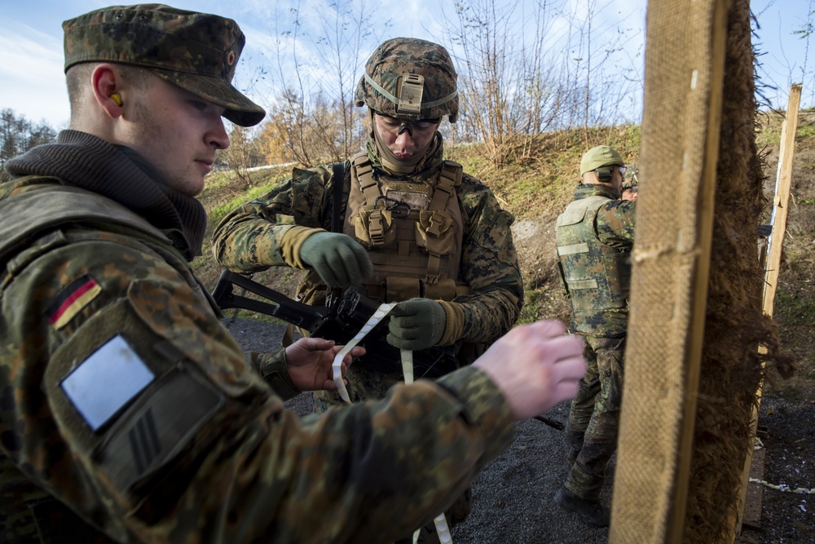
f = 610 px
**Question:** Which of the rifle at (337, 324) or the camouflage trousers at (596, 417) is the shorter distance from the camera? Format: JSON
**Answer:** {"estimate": "rifle"}

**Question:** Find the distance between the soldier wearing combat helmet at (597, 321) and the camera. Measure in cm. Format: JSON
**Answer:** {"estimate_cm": 270}

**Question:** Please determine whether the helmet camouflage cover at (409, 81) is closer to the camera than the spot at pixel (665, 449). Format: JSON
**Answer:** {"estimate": false}

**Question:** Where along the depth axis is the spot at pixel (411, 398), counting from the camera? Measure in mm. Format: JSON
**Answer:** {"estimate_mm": 913}

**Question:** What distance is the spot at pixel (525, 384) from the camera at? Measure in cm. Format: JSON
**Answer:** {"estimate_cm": 96}

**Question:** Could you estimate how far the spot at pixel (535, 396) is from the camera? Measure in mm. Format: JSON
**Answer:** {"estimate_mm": 953}

